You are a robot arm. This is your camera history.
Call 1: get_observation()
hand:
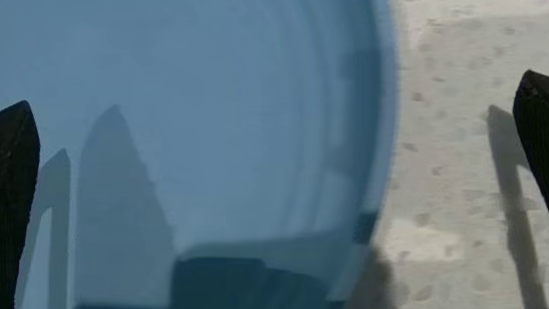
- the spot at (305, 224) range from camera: 138 mm
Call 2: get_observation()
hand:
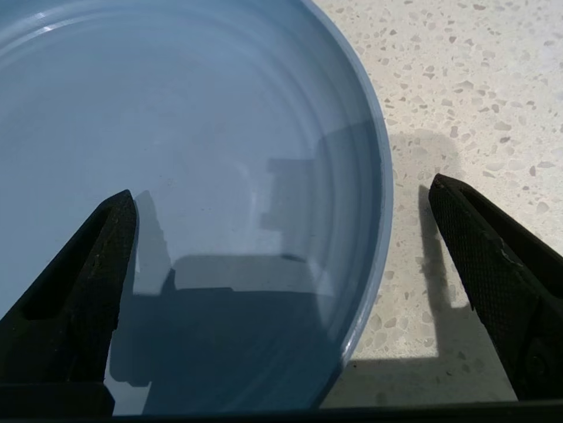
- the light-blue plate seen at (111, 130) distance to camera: 148 mm
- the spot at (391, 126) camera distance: 145 mm
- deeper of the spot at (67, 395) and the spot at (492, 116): the spot at (492, 116)
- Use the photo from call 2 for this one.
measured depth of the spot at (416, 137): 142 mm
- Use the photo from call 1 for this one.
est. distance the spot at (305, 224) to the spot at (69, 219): 56 mm
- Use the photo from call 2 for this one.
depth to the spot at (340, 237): 125 mm
